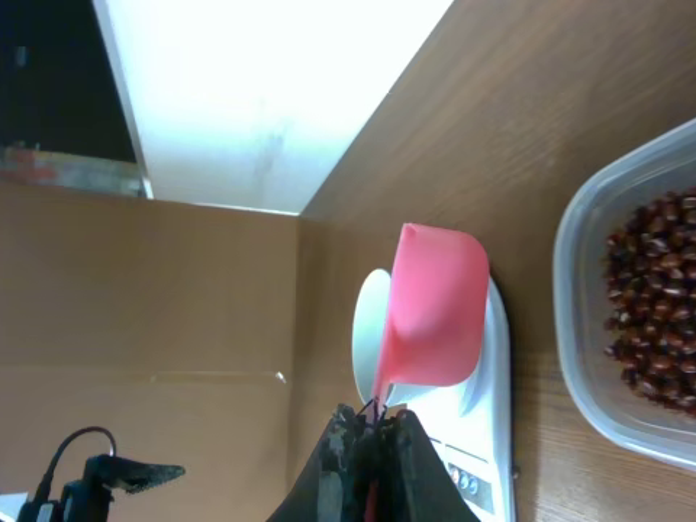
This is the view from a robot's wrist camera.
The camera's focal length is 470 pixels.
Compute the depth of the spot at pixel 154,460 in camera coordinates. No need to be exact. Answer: Around 1.05 m.
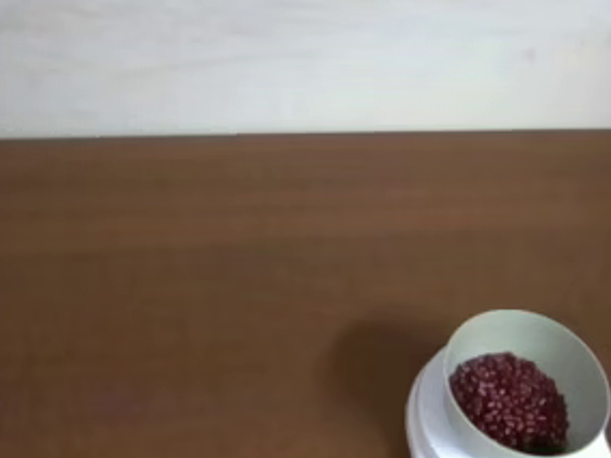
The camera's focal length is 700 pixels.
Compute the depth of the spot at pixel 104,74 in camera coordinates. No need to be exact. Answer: Around 0.67 m.
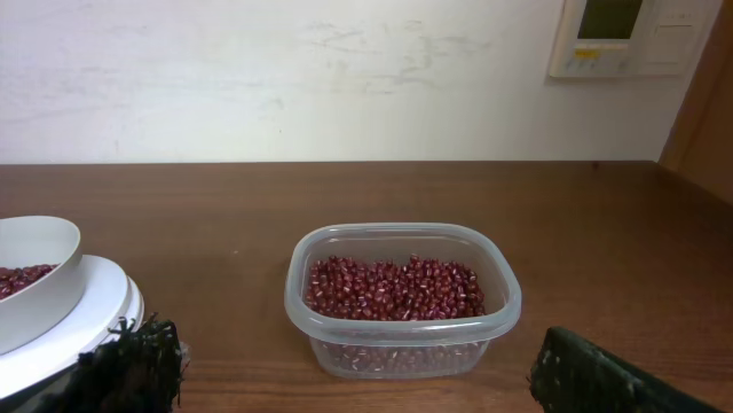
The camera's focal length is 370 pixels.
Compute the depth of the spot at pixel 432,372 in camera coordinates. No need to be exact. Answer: Around 0.27 m.
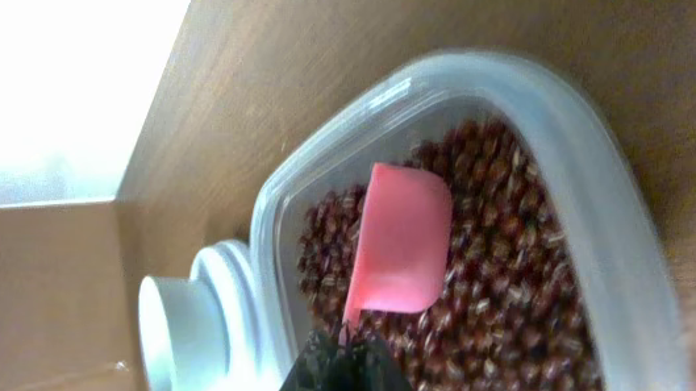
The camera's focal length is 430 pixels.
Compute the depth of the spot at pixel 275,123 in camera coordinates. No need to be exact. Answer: Around 0.34 m.
